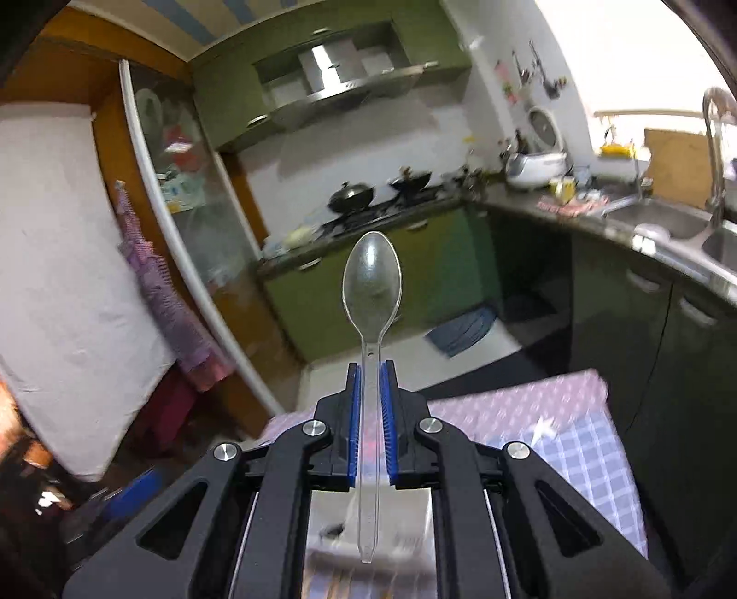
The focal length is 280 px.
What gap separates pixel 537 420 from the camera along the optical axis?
0.327 metres

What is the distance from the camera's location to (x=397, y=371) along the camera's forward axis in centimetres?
165.5

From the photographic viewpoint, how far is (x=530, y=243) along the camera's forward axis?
3.144 ft

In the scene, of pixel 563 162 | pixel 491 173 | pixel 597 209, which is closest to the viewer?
pixel 597 209

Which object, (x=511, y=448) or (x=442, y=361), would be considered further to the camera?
(x=442, y=361)

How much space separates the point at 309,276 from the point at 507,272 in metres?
1.090

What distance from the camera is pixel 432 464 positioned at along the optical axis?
69mm

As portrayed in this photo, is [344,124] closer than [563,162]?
No

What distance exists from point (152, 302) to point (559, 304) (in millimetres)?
1624

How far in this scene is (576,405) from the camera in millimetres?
311

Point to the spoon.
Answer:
(372, 295)

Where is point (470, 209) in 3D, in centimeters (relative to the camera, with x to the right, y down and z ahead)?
(57.1, -51.7, 141.8)

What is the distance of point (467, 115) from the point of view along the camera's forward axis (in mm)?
1709

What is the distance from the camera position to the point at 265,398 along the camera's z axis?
1254 millimetres

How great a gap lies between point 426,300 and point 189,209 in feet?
4.755

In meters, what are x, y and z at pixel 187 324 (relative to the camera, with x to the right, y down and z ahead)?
(-0.771, 0.086, 1.048)

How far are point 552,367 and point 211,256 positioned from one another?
5.564 feet

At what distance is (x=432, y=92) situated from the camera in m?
1.662
